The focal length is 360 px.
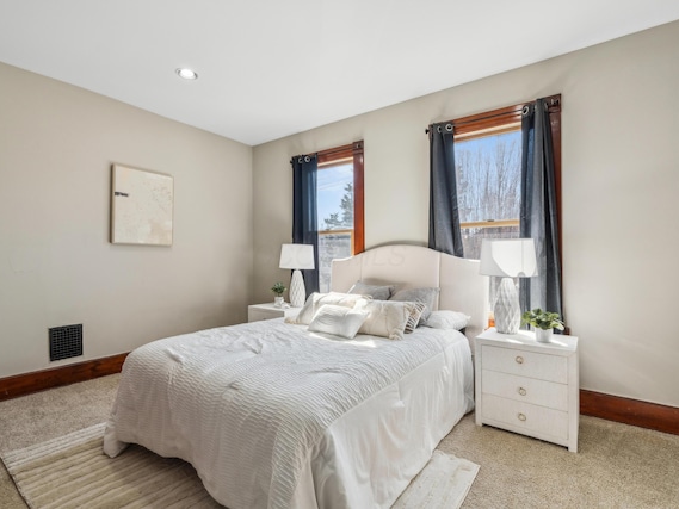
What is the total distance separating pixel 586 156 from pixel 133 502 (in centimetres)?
336

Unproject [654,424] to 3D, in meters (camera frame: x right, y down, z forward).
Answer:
(1.98, 1.08, 2.32)

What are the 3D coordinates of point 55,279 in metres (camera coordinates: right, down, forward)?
(-2.42, 0.21, 2.97)

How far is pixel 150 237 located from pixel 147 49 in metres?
1.77

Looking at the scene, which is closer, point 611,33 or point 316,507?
point 316,507

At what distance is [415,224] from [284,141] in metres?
2.07

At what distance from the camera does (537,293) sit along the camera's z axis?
2.65 m

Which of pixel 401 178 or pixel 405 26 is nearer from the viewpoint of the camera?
pixel 405 26

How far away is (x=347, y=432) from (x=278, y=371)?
1.36ft

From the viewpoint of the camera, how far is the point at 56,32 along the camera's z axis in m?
2.33

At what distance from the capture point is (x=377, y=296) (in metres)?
2.98

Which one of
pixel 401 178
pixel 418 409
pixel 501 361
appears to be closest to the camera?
pixel 418 409

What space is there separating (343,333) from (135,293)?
2.38m

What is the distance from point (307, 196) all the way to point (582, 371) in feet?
9.72

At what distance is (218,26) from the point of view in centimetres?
229

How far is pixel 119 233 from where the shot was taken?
336 cm

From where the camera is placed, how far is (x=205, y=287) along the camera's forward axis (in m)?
4.14

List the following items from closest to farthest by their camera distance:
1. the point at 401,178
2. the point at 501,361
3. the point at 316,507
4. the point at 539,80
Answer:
the point at 316,507
the point at 501,361
the point at 539,80
the point at 401,178

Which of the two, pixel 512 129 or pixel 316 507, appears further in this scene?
pixel 512 129

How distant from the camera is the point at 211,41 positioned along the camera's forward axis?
243cm

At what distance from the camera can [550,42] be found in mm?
2491

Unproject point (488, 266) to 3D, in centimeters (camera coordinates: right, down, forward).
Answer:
(101, 8, 246)

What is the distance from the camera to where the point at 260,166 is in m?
4.63
